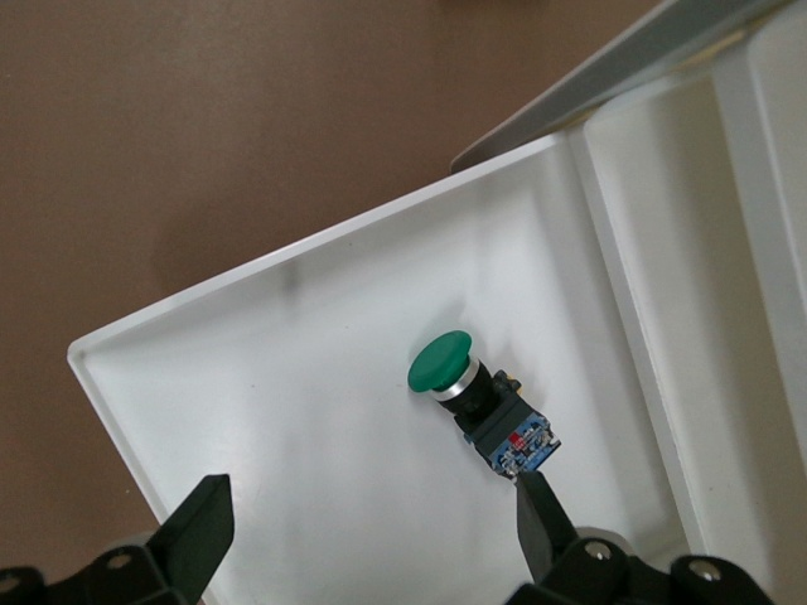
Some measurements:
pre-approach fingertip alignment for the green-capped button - right: 29 mm and up: 24 mm
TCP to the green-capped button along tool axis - 68 mm
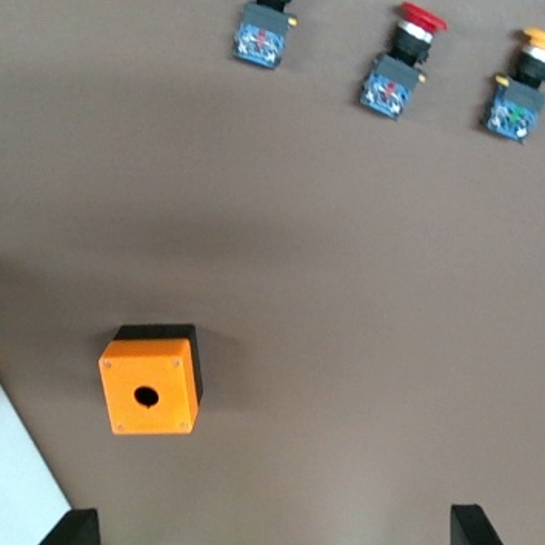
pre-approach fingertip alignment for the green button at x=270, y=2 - left: 18 mm and up: 242 mm
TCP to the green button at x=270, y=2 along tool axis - 292 mm
